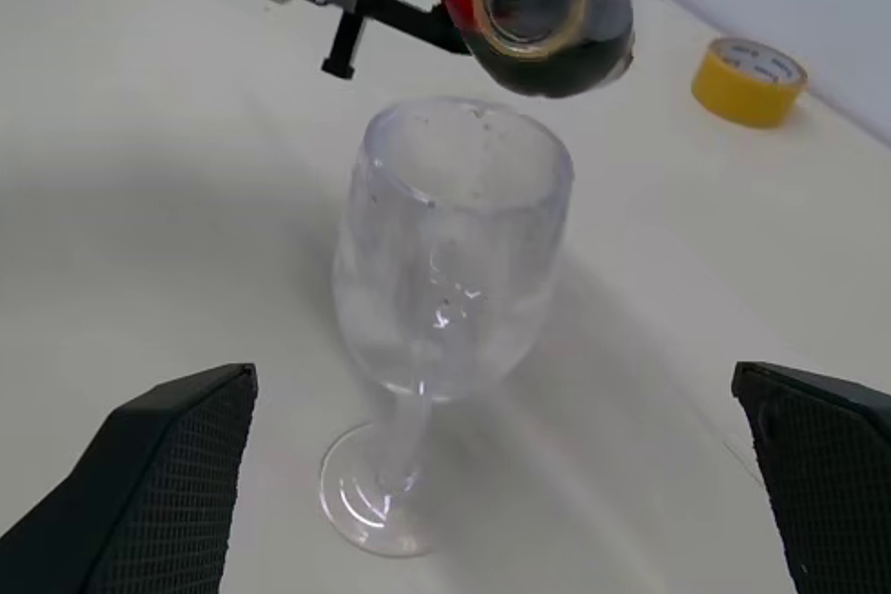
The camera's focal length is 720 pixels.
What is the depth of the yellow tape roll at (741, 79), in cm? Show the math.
Actual size ≈ 8.0 cm
Edge pixels: (703, 62), (792, 103)
Apparent size = √((792 − 703)² + (103 − 62)²) = 98 px
Distance = focal length × actual size / apparent size = 720 × 8.0 / 98 = 58.8 cm
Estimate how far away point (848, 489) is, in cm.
7.7
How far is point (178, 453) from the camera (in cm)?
7.5
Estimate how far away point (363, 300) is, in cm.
20.9
